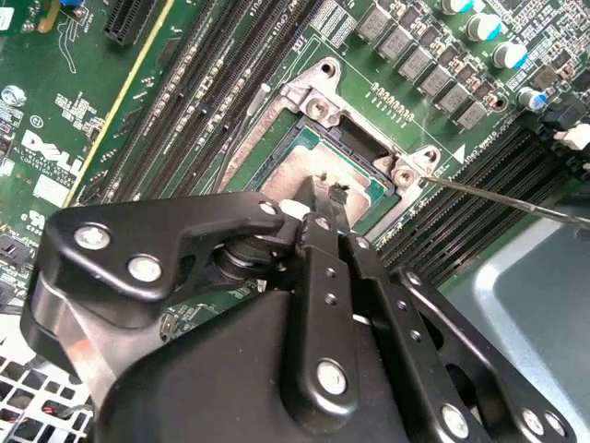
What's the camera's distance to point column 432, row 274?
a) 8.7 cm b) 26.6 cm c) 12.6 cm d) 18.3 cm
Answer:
d) 18.3 cm
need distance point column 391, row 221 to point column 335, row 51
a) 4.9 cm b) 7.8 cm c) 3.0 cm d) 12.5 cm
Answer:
b) 7.8 cm
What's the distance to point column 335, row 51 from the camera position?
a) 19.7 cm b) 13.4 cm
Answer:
b) 13.4 cm
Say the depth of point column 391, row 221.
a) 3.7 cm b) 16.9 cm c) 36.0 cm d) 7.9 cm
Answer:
b) 16.9 cm
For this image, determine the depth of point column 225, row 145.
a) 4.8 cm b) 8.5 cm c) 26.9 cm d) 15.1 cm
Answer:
d) 15.1 cm
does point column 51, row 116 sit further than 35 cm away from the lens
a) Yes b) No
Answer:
b) No
